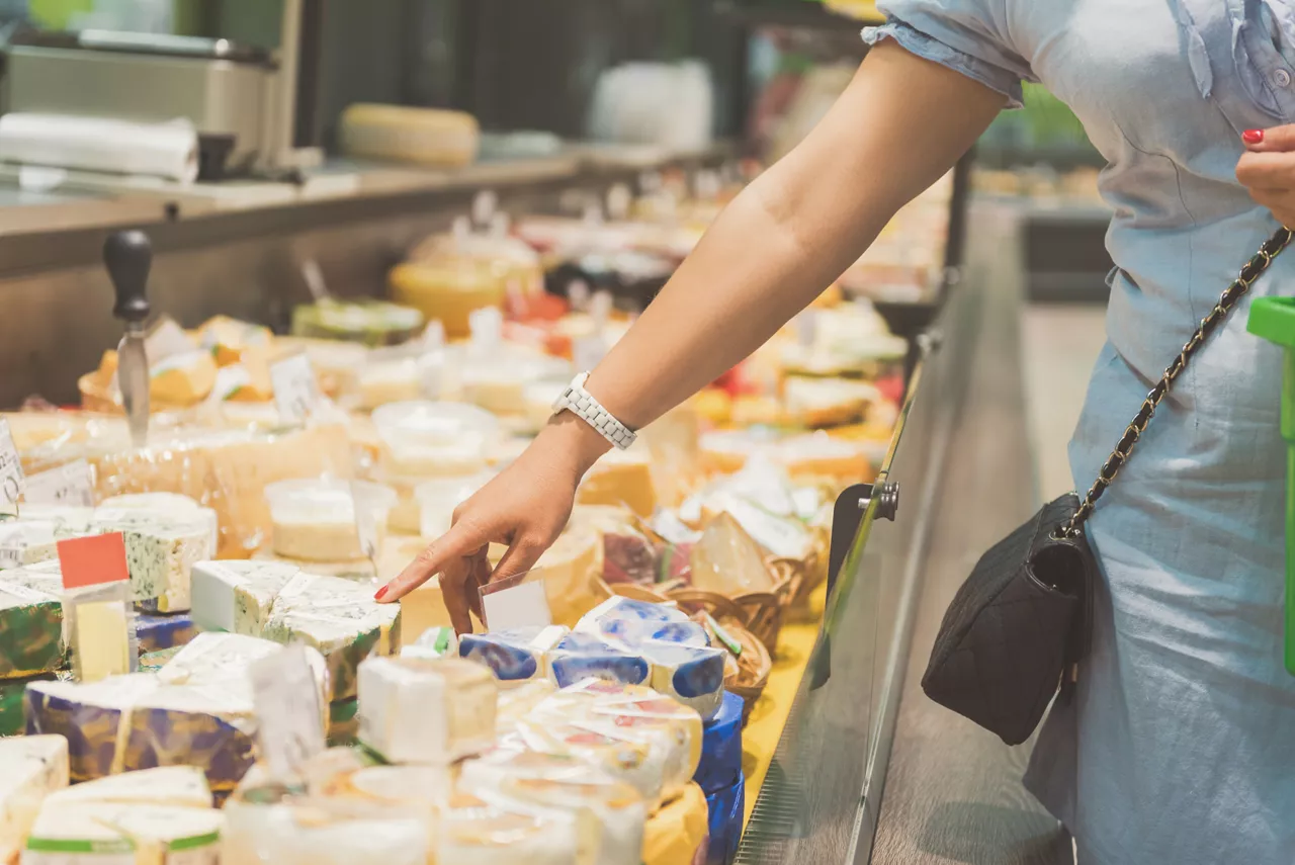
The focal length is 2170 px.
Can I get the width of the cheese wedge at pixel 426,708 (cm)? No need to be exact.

approximately 8 centimetres

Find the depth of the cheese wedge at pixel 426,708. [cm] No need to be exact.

approximately 123 centimetres

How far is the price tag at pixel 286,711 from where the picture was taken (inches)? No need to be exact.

approximately 48 inches

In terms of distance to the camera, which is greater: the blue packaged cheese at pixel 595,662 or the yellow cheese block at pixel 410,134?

the yellow cheese block

